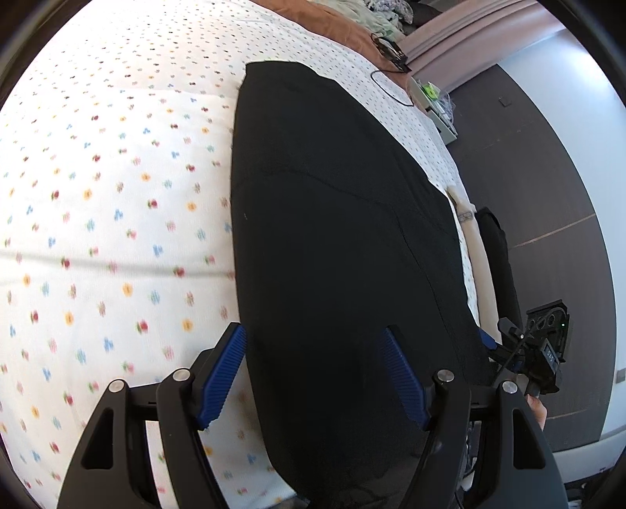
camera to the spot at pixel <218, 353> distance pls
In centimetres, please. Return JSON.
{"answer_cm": 8.6}
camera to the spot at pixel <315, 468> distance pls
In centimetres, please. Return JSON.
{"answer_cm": 11.1}
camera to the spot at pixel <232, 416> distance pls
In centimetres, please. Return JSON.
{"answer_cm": 12.9}
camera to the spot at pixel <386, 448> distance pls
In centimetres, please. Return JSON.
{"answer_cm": 13.7}
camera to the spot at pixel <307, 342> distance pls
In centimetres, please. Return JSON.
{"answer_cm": 13.9}
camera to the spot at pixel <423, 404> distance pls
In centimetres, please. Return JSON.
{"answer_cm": 6.2}
